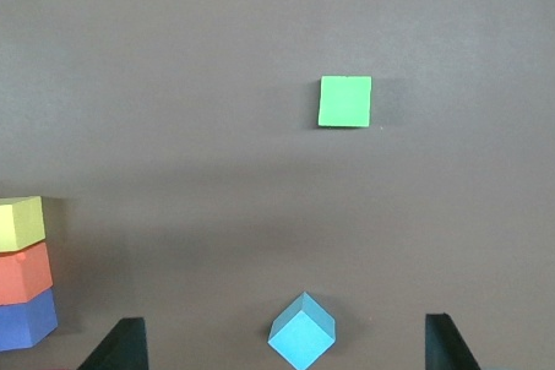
Q: Consider two statements: the yellow block at (x=1, y=226) is to the right of the small matte green cube at (x=344, y=104), and the yellow block at (x=1, y=226) is to the left of the small matte green cube at (x=344, y=104). Which statement holds, the first claim or the second claim?
A: the second claim
Q: If the yellow block at (x=1, y=226) gets towed away from the middle of the image, which side goes last, left or right?
A: right
Q: If a banner gradually covered the image from the bottom up, which of the light blue cube at (x=304, y=330) or the yellow block at (x=1, y=226) would be hidden first?
A: the light blue cube
